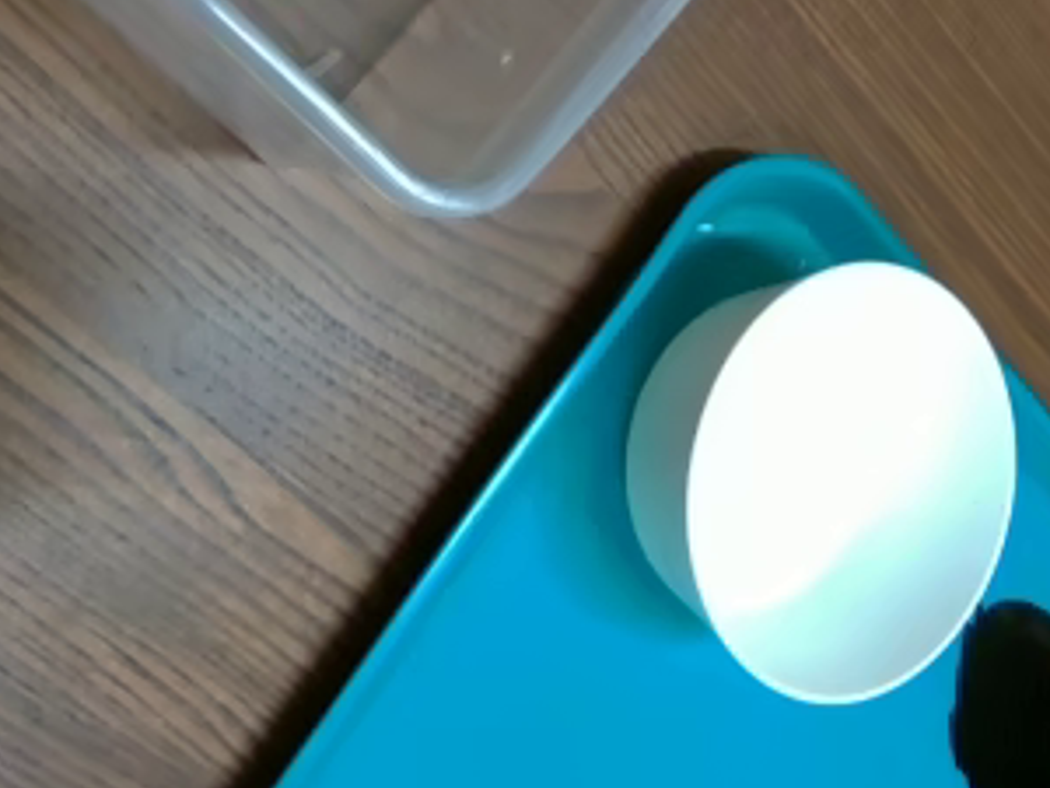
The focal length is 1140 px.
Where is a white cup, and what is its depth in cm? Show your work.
Pixel: (824, 418)
Edges: (687, 605), (982, 337)
Span in pixels = sqrt((982 - 687)**2 + (605 - 337)**2) = 399 px
Real span ~ 11.4 cm
Depth = focal length * real span / span in pixels = 1140 * 11.4 / 399 = 32.6 cm
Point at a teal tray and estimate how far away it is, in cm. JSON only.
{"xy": [544, 733], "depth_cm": 32.4}
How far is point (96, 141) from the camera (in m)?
0.267
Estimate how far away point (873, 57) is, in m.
0.372
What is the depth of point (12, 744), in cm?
26.3
